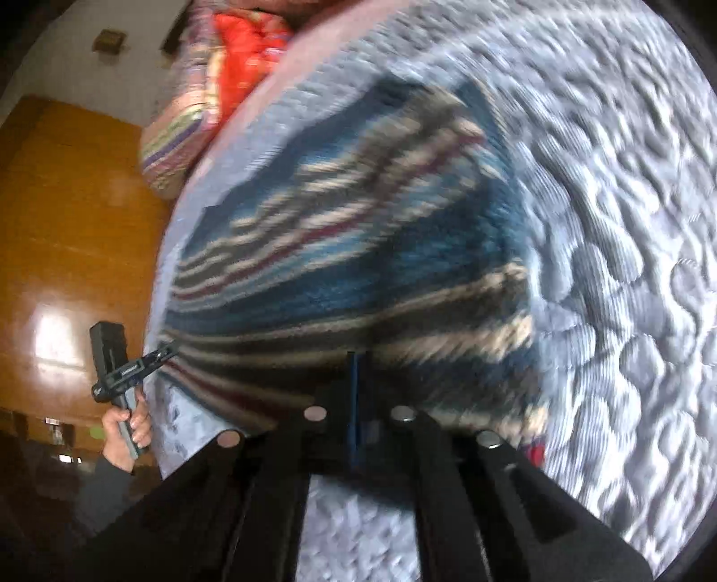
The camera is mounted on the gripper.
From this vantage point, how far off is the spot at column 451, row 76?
From where the picture was taken, the spot at column 451, row 76 is about 5.6 in away.

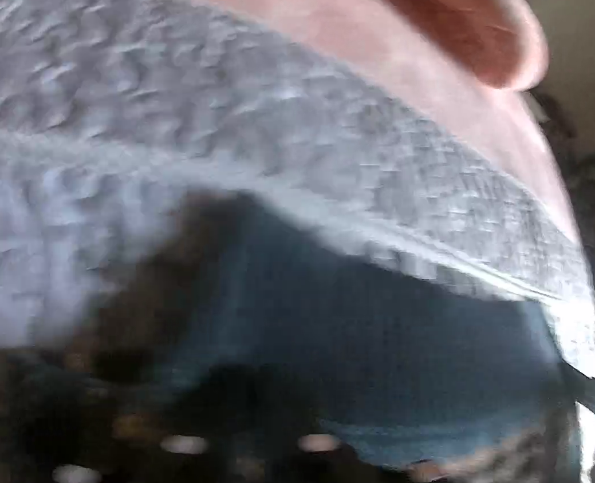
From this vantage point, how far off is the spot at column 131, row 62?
From where the picture was taken, the spot at column 131, row 62 is about 5.8 in away.

